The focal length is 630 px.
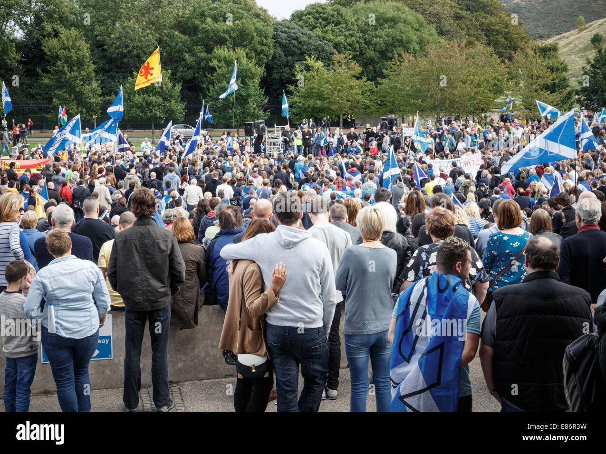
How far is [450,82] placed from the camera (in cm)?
4068

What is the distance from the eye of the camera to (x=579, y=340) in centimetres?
327

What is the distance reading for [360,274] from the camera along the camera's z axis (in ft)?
15.9

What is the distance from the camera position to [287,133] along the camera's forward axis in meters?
29.7

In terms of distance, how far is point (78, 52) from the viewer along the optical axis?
156ft

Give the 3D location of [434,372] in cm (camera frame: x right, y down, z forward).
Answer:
(79, 87, 379)

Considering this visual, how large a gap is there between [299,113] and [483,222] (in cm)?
4241

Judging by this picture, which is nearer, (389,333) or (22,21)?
(389,333)

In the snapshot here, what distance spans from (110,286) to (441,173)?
12.5m

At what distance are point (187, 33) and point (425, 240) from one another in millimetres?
53431

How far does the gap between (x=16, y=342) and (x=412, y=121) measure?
42337 mm

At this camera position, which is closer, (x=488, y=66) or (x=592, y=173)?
(x=592, y=173)

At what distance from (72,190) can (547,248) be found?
1176 cm

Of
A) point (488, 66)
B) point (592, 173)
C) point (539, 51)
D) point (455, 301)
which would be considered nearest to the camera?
point (455, 301)

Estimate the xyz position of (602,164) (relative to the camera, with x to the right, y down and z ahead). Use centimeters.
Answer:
(831, -175, 1757)

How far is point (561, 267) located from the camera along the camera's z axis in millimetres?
5674

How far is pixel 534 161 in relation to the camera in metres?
9.79

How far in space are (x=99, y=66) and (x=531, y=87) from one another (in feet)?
111

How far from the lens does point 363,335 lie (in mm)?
4822

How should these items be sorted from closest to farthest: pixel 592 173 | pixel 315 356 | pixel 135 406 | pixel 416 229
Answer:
1. pixel 315 356
2. pixel 135 406
3. pixel 416 229
4. pixel 592 173

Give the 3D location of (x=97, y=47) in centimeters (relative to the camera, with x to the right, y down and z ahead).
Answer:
(-1741, -1526, 5364)

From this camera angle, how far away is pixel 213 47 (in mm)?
52918

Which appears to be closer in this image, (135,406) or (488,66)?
(135,406)
